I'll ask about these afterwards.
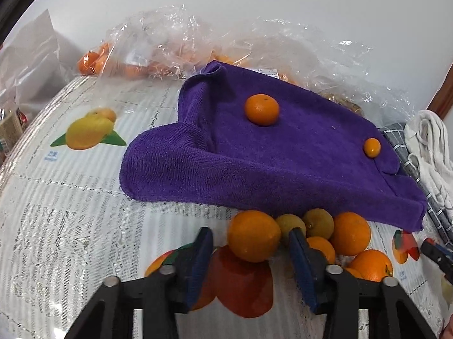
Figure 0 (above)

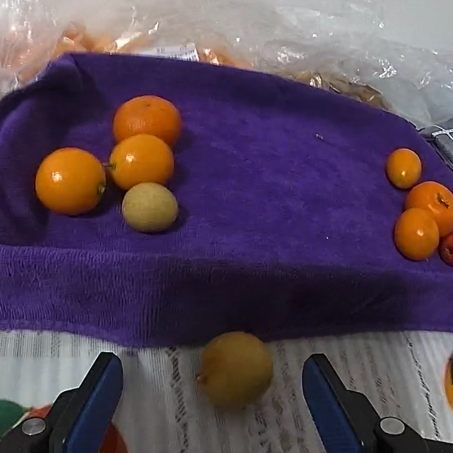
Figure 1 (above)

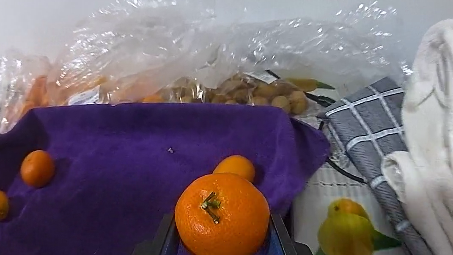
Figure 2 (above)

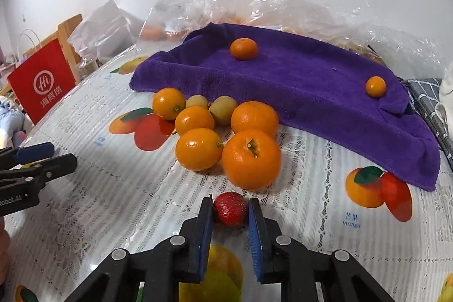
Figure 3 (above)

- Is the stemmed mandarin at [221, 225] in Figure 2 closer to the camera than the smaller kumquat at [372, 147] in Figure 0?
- yes
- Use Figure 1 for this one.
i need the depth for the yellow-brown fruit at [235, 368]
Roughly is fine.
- 111 mm
